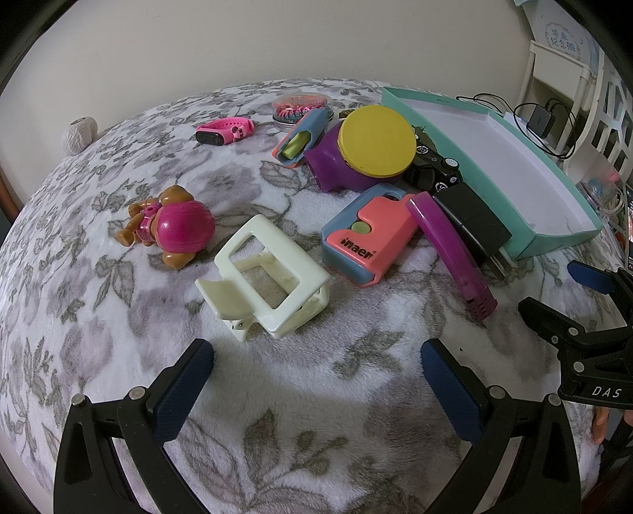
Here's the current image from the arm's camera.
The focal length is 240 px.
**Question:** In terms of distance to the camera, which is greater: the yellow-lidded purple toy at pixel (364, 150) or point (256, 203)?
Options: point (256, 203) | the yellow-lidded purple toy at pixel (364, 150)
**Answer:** point (256, 203)

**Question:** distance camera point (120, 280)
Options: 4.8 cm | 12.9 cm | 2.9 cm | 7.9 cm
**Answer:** 12.9 cm

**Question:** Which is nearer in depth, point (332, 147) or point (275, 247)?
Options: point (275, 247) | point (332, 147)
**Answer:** point (275, 247)

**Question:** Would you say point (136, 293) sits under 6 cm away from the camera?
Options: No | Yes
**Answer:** No

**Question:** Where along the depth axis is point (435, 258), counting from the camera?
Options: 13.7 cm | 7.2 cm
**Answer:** 13.7 cm

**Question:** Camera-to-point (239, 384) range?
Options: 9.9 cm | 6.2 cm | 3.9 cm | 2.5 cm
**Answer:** 9.9 cm

